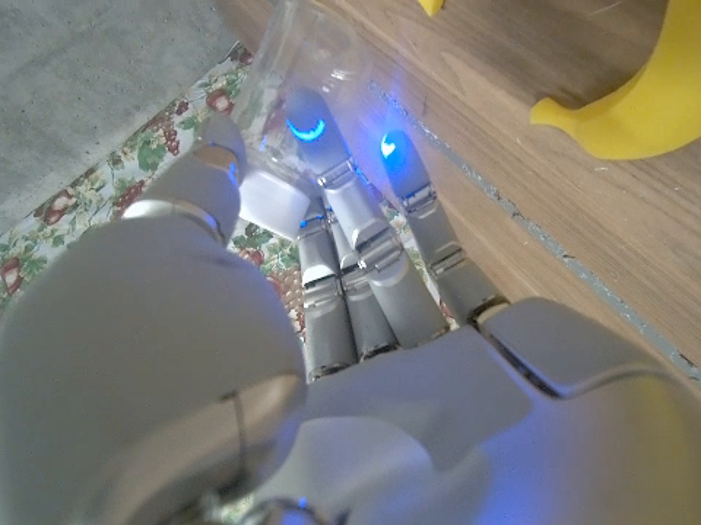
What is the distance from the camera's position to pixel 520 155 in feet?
0.86

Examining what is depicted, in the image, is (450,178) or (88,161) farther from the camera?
(88,161)

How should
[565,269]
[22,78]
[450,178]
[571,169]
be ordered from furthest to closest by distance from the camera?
[22,78], [450,178], [565,269], [571,169]

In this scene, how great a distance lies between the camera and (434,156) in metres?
0.39

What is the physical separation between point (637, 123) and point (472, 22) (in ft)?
0.44

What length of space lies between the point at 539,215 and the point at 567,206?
3.5 cm

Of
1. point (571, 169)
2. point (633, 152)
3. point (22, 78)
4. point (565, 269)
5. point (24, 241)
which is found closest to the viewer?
point (633, 152)

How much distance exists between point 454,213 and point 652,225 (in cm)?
23.9

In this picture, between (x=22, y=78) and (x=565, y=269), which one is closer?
(x=565, y=269)

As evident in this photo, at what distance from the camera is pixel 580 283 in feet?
0.96

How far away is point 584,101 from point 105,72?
3.316 feet

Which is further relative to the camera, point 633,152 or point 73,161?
point 73,161

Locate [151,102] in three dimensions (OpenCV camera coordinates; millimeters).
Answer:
(-516, -383, 902)

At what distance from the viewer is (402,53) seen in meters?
0.32

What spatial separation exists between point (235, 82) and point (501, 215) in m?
0.80

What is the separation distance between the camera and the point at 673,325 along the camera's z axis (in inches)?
8.99

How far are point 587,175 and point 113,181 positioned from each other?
97.5cm

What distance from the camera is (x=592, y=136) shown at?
0.559 feet

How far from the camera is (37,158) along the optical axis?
84.5 centimetres

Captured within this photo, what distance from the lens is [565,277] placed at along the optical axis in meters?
0.31

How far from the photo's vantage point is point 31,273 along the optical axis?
78.6 cm

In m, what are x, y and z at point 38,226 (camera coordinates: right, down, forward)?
(-0.744, -0.078, 0.843)

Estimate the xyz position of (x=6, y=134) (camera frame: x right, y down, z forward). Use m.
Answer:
(-0.766, -0.262, 0.797)
